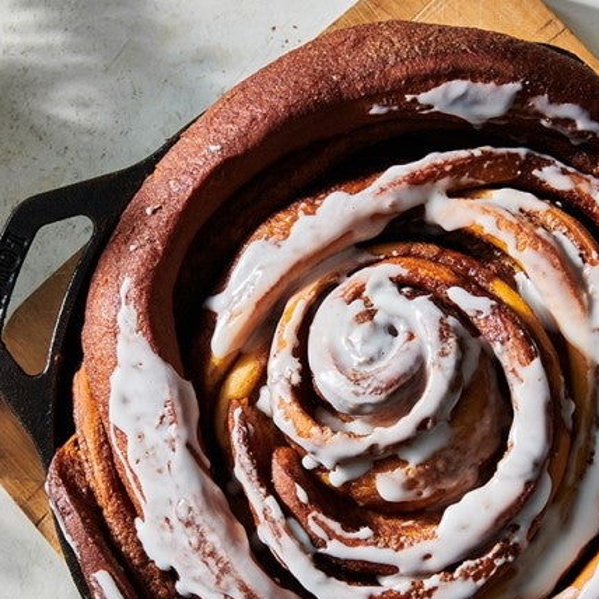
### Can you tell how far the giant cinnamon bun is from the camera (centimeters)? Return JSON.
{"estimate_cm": 69.9}

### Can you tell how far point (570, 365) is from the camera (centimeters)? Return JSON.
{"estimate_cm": 72.3}

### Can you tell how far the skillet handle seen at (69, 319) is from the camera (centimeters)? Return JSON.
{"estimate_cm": 78.2}

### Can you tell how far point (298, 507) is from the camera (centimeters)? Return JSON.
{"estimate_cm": 72.1}

